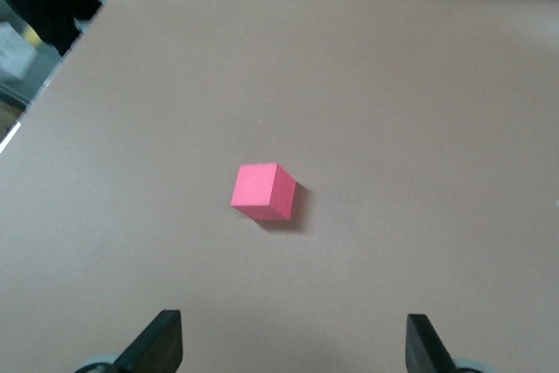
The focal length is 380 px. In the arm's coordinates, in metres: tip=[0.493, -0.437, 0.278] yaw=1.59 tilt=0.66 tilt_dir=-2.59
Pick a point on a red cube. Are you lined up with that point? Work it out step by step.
Red cube: at (264, 192)
Going straight down, the gripper lands at: (410, 359)
Gap right in the image ~ -0.149 m
Gap up in the image ~ 0.197 m
Image right, in the arm's axes = (cos(yaw), sin(yaw)) = (cos(1.59), sin(1.59)) = (-0.019, 1.000)
Image up, in the arm's axes = (-sin(yaw), cos(yaw)) = (-1.000, -0.019)
Move = gap right * image right + gap up * image up = -0.149 * (-0.019, 1.000) + 0.197 * (-1.000, -0.019) = (-0.194, -0.153) m
Target = tip + move = (0.493, -0.437) + (-0.194, -0.153) = (0.299, -0.590) m
Distance to move = sqrt((-0.194)**2 + (-0.153)**2) = 0.247 m
Lined up (within 0.02 m)? 0.247 >= 0.02, so no
